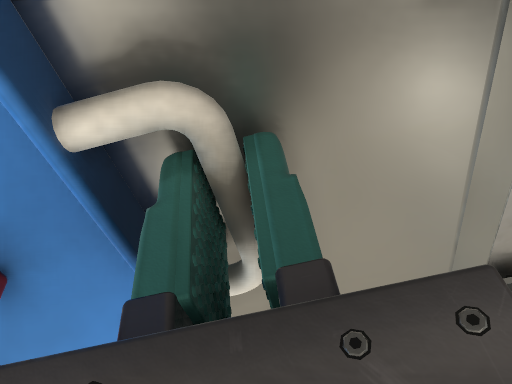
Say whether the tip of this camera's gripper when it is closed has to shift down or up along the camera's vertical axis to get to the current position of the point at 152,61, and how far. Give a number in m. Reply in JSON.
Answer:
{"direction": "up", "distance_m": 0.034}

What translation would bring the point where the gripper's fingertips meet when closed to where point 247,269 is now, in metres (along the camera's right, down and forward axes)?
(0.005, 0.030, 0.012)

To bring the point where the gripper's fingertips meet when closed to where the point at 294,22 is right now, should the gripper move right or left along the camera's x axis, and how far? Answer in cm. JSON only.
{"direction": "right", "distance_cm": 1.8}

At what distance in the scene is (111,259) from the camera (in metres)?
0.14

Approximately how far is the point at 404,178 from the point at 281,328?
4.03 inches

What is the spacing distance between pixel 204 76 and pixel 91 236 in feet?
0.22

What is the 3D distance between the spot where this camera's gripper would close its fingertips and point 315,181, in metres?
0.03

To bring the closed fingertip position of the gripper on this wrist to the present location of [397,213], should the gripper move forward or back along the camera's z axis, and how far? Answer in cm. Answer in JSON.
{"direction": "forward", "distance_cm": 3.0}

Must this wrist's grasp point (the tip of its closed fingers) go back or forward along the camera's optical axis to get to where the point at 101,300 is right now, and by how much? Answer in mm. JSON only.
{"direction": "forward", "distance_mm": 29}

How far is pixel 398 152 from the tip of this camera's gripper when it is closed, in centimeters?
6.0

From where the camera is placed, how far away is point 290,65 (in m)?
0.11

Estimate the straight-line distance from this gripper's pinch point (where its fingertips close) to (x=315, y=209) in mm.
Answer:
40

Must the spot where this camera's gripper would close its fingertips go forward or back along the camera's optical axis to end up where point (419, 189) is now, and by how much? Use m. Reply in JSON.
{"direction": "forward", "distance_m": 0.022}

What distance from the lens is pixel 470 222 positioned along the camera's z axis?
0.25 m

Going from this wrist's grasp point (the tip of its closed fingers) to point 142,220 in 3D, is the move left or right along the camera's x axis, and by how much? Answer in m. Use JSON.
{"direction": "left", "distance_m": 0.032}

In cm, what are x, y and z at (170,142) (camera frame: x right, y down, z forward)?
(-2.7, -1.6, 12.5)

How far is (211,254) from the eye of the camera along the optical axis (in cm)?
10.9

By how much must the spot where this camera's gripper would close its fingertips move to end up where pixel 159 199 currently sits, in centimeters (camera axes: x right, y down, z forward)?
(-1.8, 0.4, -2.6)

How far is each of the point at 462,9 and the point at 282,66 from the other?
5.1cm

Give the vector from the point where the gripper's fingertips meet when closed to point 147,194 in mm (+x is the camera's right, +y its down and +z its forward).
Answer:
(-31, 3, 8)
